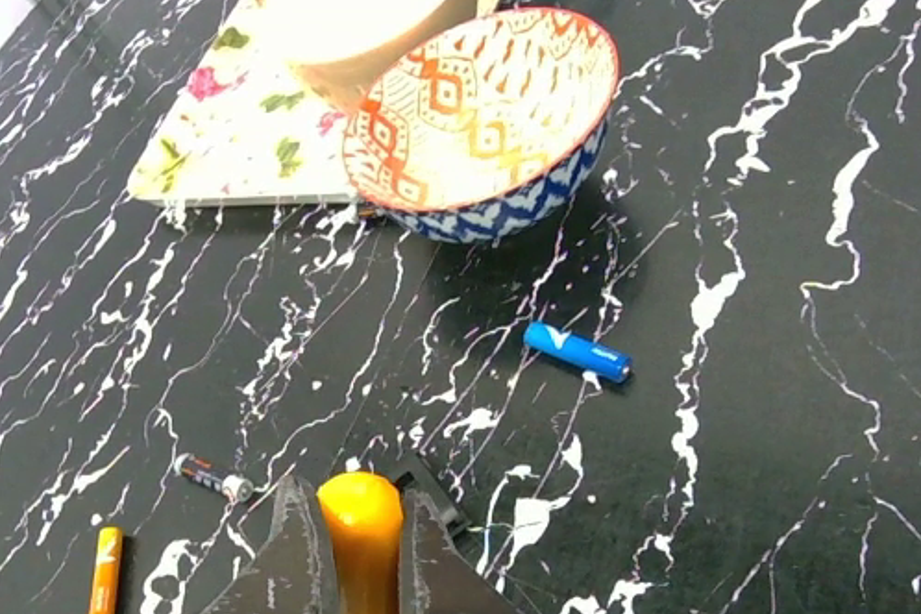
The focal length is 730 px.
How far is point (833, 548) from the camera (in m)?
0.218
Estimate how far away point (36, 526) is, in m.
0.361
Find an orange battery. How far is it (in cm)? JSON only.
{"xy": [104, 601], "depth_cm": 31.0}
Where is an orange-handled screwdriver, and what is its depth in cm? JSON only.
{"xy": [363, 502], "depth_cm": 12.2}
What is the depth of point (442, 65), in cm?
33.5
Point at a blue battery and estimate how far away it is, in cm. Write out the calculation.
Pixel: (609, 363)
Endpoints: (525, 330), (630, 372)
Size in the image = √((630 − 525)² + (372 − 330)²) = 113 px
Physical size ≈ 4.4 cm
Depth = focal length × physical size ÷ size in the image = 730 × 4.4 ÷ 113 = 28.4 cm
